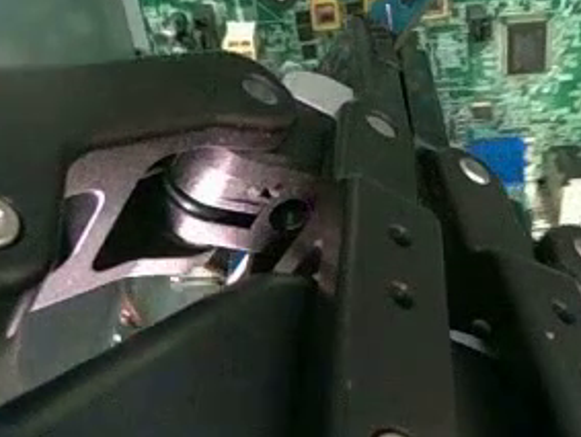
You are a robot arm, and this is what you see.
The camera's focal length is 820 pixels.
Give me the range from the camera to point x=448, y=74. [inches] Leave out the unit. 11.4
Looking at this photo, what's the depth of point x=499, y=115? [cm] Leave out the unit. 30.0
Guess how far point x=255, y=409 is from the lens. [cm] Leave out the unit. 7.5
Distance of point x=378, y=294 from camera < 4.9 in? yes
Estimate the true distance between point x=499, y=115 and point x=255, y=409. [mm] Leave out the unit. 245
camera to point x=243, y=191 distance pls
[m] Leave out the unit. 0.117
